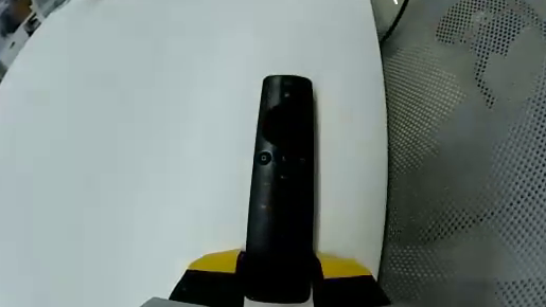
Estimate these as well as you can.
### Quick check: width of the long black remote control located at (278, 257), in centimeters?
3.5

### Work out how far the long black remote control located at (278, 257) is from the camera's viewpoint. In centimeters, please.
10.9

